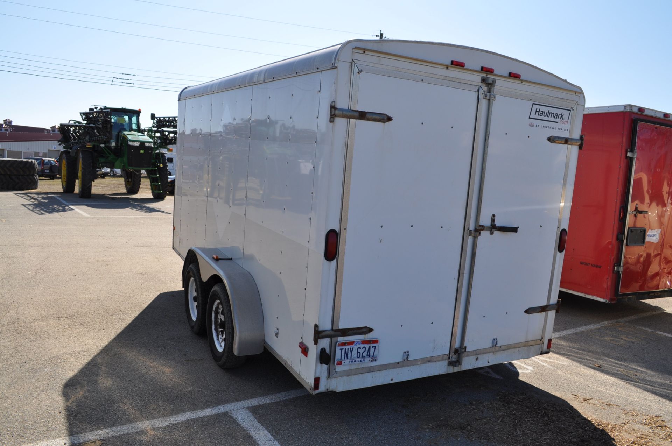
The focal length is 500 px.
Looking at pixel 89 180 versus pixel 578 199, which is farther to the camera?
pixel 89 180

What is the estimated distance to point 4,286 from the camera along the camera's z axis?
6910mm

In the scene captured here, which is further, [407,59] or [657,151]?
[657,151]

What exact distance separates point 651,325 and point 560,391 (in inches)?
137

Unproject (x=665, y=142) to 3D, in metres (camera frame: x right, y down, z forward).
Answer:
(4.58, -1.12, 7.00)

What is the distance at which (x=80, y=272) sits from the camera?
798cm

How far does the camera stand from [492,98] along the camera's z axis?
388 centimetres

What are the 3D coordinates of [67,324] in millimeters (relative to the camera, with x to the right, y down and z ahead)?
(-3017, 1136, 5648)

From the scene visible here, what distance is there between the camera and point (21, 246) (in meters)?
9.59

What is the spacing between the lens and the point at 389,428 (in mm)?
3791

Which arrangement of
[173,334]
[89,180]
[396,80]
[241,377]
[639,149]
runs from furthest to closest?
[89,180] > [639,149] > [173,334] > [241,377] > [396,80]

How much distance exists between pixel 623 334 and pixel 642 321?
3.30ft

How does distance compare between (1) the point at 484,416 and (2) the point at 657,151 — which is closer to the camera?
(1) the point at 484,416

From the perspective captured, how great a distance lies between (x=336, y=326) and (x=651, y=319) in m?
6.20

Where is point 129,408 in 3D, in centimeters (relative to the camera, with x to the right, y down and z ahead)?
(-158, 142, 384)

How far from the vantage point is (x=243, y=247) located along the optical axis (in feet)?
15.5

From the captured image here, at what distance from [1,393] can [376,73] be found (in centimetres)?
376

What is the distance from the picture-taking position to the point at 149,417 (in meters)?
3.73

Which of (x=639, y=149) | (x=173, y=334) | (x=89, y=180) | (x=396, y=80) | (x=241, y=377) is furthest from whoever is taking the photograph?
(x=89, y=180)

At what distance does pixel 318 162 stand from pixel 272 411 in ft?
6.53

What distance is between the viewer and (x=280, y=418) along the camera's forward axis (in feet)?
12.6

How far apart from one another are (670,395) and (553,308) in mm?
1484

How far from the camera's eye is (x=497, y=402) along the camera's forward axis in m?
4.35
